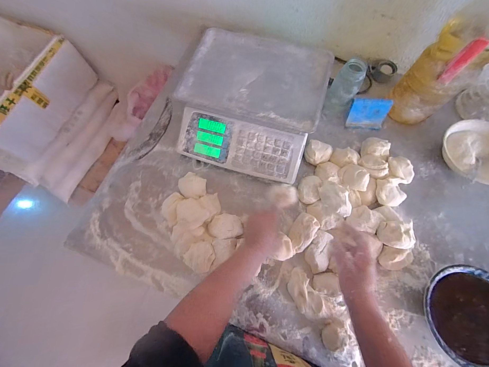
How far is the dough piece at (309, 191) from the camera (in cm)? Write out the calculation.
Edge pixels: (309, 175), (309, 204)
Real size: about 7.1 cm
Size in the image = 204 - 175 = 29 px
Focal length: about 210 px
Distance from the camera = focal length * real size / size in the image = 210 * 7.1 / 29 = 51.4 cm
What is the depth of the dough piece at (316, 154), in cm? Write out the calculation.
Edge pixels: (304, 148), (329, 158)
Real size: about 7.0 cm
Size in the image = sqrt((329 - 304)^2 + (158 - 148)^2) = 27 px
Distance from the camera = focal length * real size / size in the image = 210 * 7.0 / 27 = 54.4 cm
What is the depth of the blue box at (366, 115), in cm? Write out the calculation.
Edge pixels: (345, 126), (392, 100)
Real size: about 14.4 cm
Size in the image = sqrt((392 - 345)^2 + (126 - 100)^2) = 54 px
Distance from the camera = focal length * real size / size in the image = 210 * 14.4 / 54 = 56.0 cm
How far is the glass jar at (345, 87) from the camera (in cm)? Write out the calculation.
Edge pixels: (360, 59), (327, 115)
Real size: about 17.0 cm
Size in the image = sqrt((360 - 327)^2 + (115 - 59)^2) = 65 px
Distance from the camera = focal length * real size / size in the image = 210 * 17.0 / 65 = 54.9 cm
